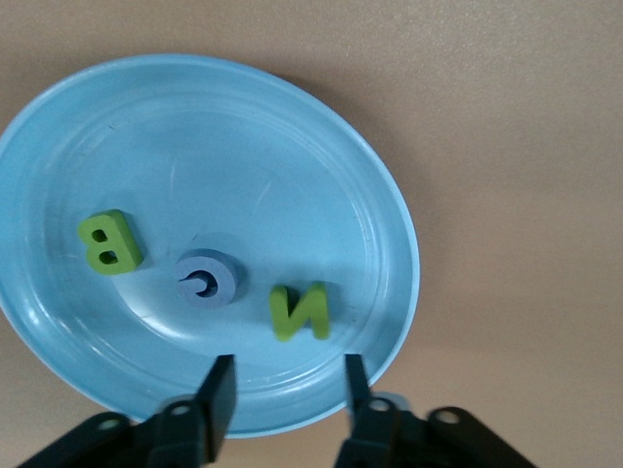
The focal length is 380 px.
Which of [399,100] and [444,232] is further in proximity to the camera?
[444,232]

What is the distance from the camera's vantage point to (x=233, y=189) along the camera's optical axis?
176 millimetres

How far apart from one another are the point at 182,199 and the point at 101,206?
40 millimetres

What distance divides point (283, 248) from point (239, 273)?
27 mm

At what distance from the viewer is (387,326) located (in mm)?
187

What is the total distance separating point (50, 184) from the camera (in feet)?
0.562

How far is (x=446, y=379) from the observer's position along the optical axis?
22.3cm

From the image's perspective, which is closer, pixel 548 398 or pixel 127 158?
pixel 127 158

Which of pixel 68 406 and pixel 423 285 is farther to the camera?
pixel 68 406

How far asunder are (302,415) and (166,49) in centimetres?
19.2

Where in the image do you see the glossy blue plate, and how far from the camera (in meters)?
(321,157), 0.164 meters

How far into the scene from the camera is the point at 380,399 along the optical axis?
0.116 metres

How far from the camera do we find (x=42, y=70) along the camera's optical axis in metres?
0.163

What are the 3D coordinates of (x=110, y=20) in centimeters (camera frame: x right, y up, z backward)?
(-8.2, 8.7, -15.4)

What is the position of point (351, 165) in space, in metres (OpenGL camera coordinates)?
(0.017, 0.029, -0.160)

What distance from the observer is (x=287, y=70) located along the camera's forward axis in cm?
15.9

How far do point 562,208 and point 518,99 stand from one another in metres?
0.058

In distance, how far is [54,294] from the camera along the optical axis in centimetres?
19.2
